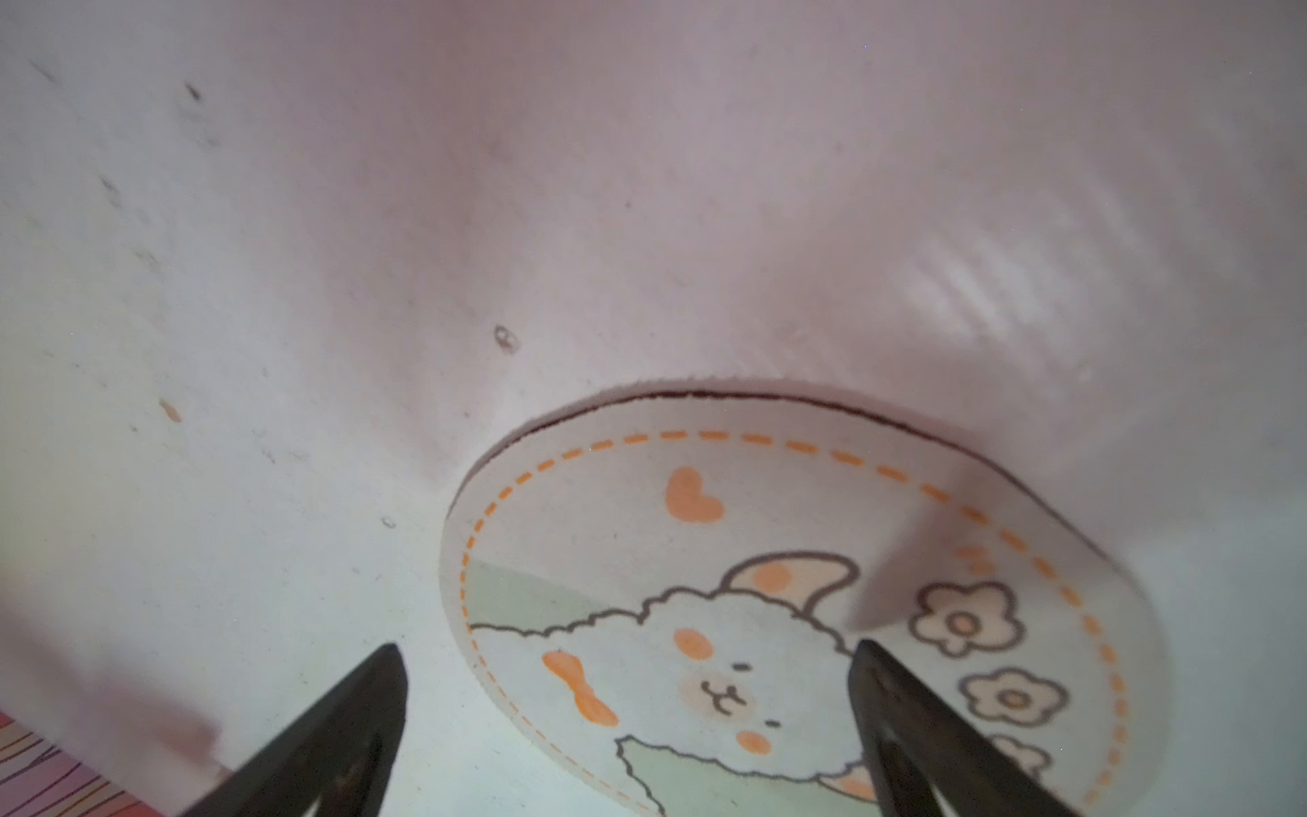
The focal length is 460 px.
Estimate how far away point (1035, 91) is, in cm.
5.6
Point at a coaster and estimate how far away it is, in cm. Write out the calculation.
Pixel: (683, 546)
Endpoints: (446, 605), (1146, 605)
Size in the image = 1146 - 446 = 700 px
Physical size ≈ 16.9 cm
Distance from the camera = focal length · physical size / size in the image = 460 · 16.9 / 700 = 11.1 cm
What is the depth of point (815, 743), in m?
0.125
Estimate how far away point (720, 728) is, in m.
0.135
